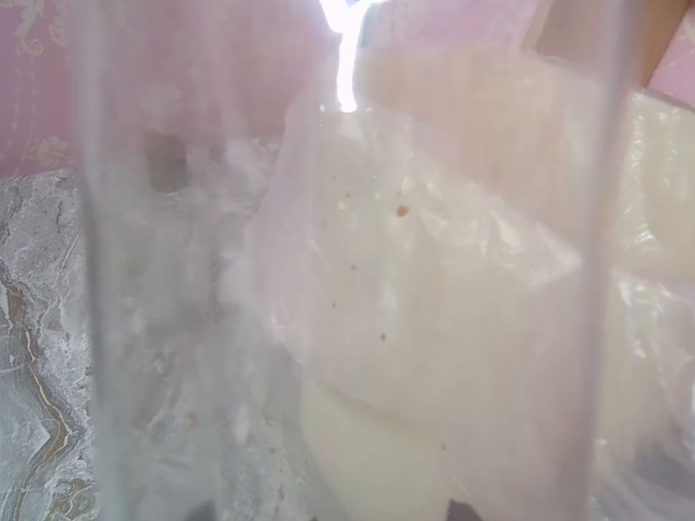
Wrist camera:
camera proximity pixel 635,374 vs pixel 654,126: Pixel 635,374
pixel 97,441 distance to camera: 32.8 cm
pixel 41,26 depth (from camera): 56.3 cm
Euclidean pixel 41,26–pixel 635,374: 71.5 cm
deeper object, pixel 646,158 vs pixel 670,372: Pixel 646,158
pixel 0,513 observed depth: 27.9 cm
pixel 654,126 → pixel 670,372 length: 22.1 cm
